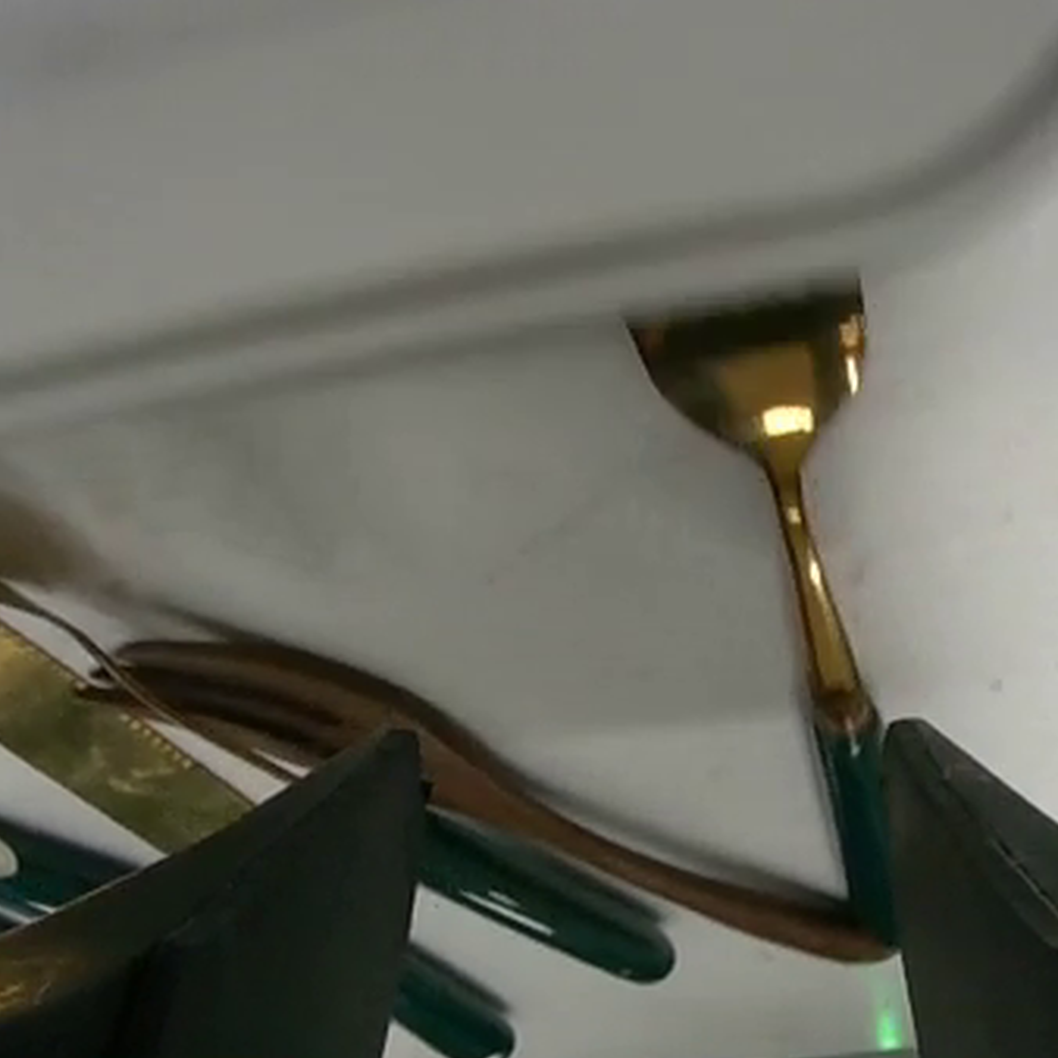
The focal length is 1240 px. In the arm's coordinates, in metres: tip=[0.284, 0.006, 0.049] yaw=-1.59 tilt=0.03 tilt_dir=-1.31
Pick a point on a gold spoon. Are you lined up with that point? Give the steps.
Gold spoon: pixel (762, 374)
Spot straight below the gripper: (648, 590)
Error right in the image ≈ 0.014 m
Error up in the image ≈ 0.039 m
Image right, in the arm's axes = (cos(yaw), sin(yaw)) = (cos(-1.59), sin(-1.59)) = (-0.019, -1.000)
Image up, in the arm's axes = (-sin(yaw), cos(yaw)) = (1.000, -0.019)
Move = error right × image right + error up × image up = 0.014 × (-0.019, -1.000) + 0.039 × (1.000, -0.019) = (0.039, -0.015) m
New position = tip + move = (0.284, 0.006) + (0.039, -0.015) = (0.323, -0.009) m
Distance to move = √(0.039² + (-0.015)²) = 0.042 m
Lined up (within 0.02 m)? 0.042 ≥ 0.02, so no
